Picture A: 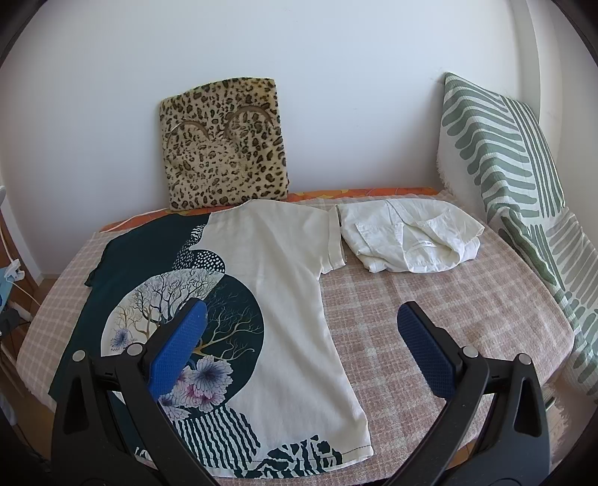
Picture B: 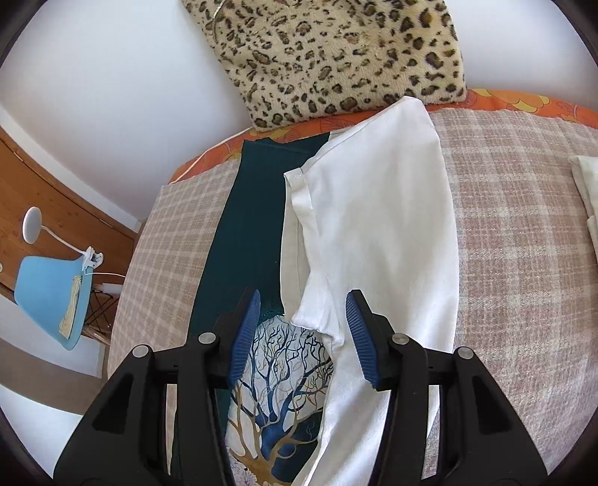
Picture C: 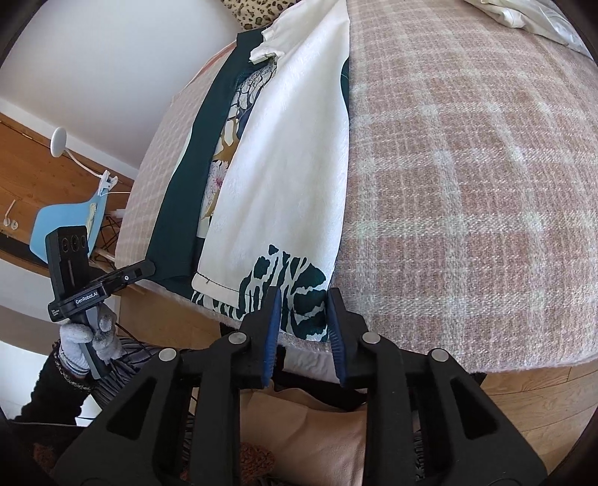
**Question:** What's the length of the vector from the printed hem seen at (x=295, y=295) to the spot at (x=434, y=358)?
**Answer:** 7.9 centimeters

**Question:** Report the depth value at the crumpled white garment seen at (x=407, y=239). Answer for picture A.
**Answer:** 36.7 centimeters

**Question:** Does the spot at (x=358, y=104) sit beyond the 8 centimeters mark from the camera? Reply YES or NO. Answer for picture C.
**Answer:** YES

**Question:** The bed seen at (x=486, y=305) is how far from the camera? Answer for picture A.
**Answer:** 26.4 centimeters

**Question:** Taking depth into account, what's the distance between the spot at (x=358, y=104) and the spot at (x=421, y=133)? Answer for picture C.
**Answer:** 5.5 centimeters

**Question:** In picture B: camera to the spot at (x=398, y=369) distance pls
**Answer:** 6.4 centimeters

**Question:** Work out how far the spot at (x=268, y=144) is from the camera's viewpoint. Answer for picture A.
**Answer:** 56.6 centimeters

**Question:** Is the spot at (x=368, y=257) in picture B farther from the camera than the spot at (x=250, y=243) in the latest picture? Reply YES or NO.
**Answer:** YES

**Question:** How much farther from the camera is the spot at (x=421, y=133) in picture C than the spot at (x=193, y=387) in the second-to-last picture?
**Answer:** 6.4 centimeters

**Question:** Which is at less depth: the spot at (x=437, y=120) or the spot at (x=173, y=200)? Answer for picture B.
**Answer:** the spot at (x=437, y=120)

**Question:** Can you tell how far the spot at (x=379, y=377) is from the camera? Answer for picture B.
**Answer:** 6.3 centimeters

